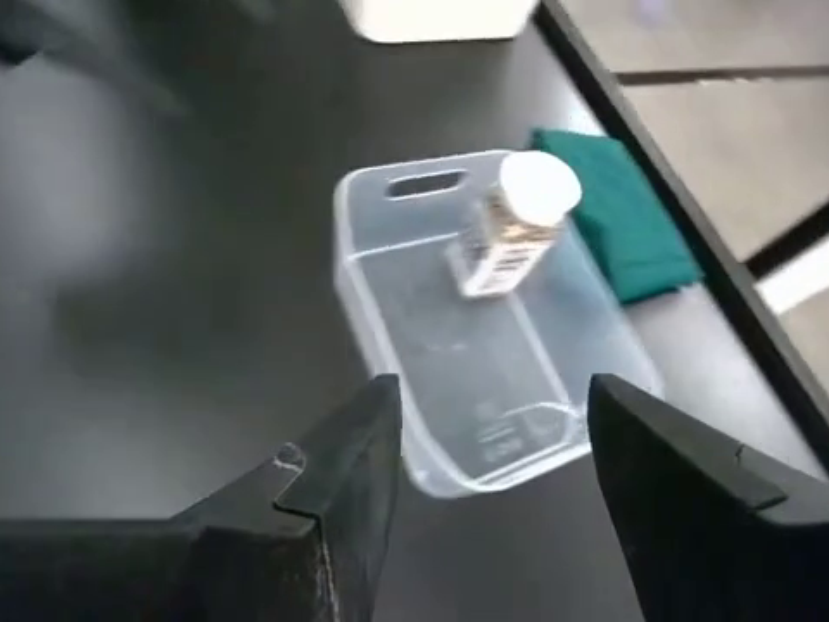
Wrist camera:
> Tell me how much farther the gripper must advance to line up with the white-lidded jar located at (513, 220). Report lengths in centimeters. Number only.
24.3
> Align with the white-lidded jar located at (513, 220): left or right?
right
